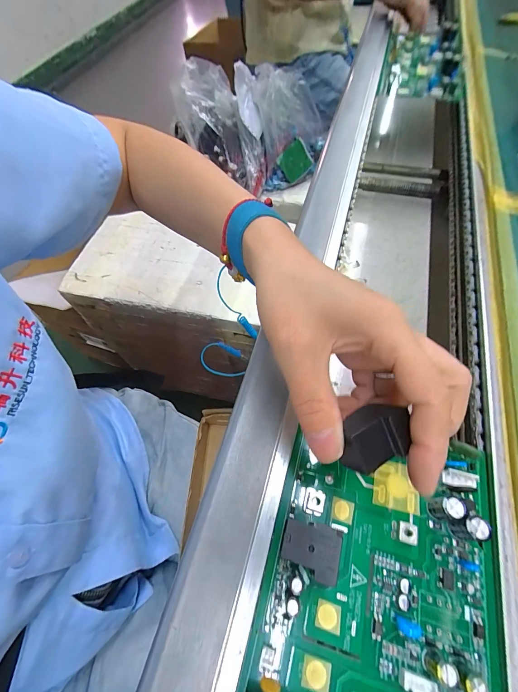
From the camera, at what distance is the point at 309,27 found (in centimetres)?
93.6

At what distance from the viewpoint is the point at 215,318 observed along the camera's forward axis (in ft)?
1.849

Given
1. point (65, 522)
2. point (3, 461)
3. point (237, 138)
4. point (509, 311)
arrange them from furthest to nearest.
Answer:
point (237, 138)
point (509, 311)
point (65, 522)
point (3, 461)

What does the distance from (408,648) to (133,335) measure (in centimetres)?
70.0

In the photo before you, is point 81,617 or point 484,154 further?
point 484,154

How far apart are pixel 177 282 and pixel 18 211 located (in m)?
0.440

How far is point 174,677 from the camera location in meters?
0.149

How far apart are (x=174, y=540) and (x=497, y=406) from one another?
332 mm

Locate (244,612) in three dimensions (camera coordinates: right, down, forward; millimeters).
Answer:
(-8, 144, 163)

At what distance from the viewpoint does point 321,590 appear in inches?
6.78

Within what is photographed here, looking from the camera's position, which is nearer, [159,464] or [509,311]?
[509,311]

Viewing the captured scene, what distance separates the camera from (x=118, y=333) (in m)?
0.724

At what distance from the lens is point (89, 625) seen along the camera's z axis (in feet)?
0.827

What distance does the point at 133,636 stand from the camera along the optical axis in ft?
0.935

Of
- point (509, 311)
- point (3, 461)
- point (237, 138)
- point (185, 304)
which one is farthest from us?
point (237, 138)

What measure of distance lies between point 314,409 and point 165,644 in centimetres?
14.5

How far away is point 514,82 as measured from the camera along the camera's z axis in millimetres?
515

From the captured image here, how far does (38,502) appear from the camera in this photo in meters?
0.183

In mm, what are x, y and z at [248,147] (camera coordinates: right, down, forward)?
(-24, -460, 700)

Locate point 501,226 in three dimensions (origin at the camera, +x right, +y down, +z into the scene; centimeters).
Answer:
(23.1, -11.3, 28.8)

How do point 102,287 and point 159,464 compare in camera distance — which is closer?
point 159,464

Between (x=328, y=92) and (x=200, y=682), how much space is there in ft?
4.116

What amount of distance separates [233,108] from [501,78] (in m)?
0.510
